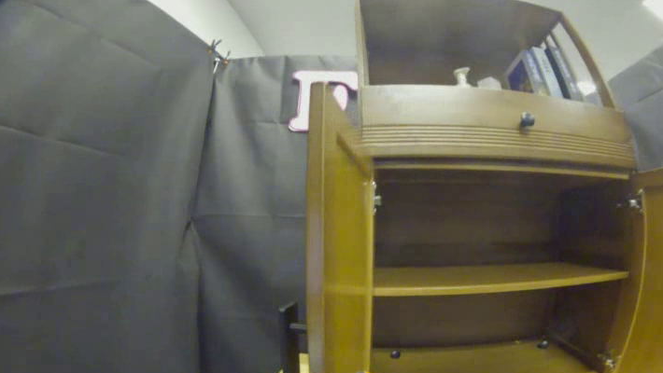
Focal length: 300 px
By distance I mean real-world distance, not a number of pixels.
**Question:** how far point (531, 138) from point (114, 235)
**Answer:** Around 101.0 cm.

**Question:** How far does the camera sit from point (312, 1)?
**Answer:** Around 197.4 cm.

**Question:** What's the distance between point (286, 12) and point (260, 173)?
**Answer:** Around 193.0 cm.

**Question:** Please estimate how far point (312, 1) lies from point (176, 25).
**Answer:** Around 143.3 cm.

**Question:** the depth at point (176, 25)?
**Answer:** Around 97.7 cm.

**Question:** What's the range from the camera to point (114, 235)?
**Answer:** Around 65.8 cm.

**Question:** At what distance from the camera does point (260, 173) appear?
**Answer:** Around 106.9 cm.

